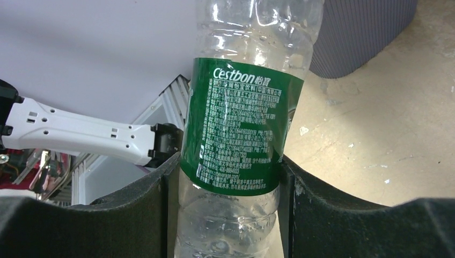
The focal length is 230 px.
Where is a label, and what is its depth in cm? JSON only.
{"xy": [243, 95], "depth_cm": 9.9}
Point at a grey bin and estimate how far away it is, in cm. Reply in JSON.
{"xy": [364, 23], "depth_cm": 31.7}
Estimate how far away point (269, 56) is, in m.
0.10
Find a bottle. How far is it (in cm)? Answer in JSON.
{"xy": [258, 33], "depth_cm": 10.2}
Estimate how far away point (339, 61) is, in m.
0.38
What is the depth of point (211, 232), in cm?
11.6
